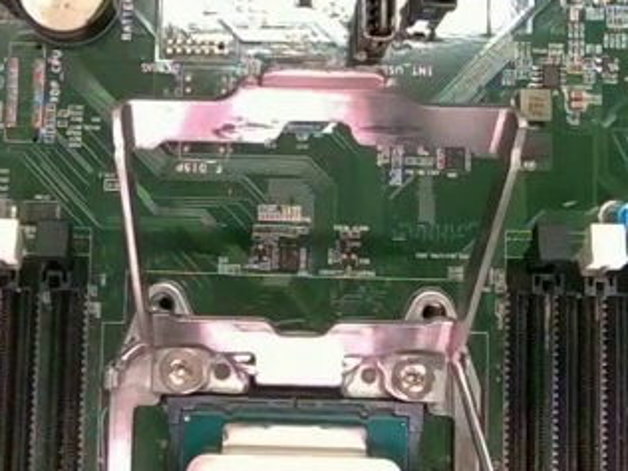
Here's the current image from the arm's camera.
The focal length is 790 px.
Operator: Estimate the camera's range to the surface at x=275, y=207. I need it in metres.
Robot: 0.167 metres
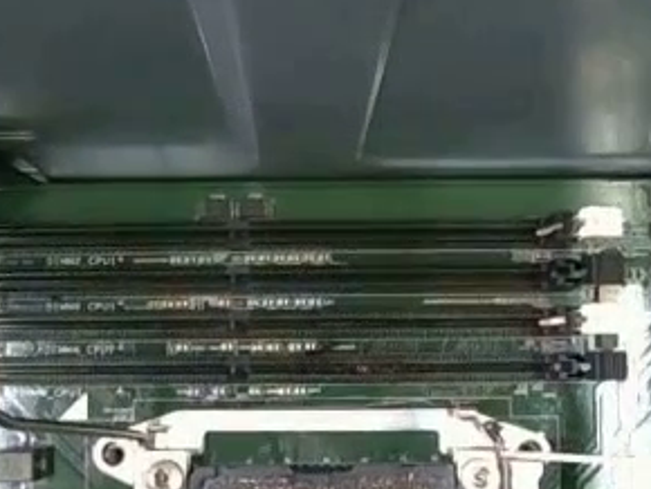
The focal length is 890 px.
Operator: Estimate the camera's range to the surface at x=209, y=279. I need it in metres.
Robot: 0.204 metres
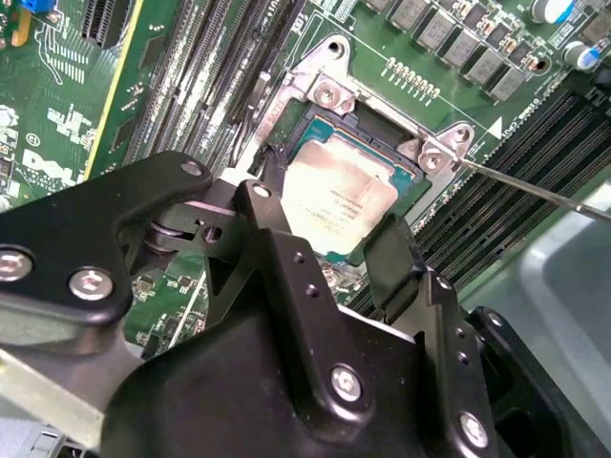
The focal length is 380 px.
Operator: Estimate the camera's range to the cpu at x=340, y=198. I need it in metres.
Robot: 0.150 metres
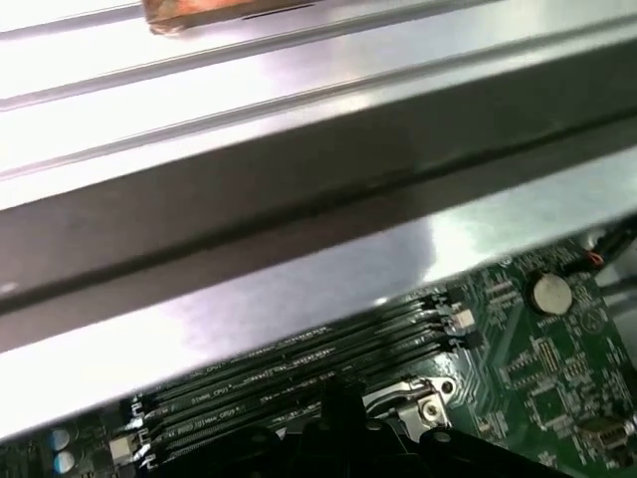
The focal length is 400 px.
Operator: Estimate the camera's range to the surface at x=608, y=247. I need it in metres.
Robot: 0.218 metres
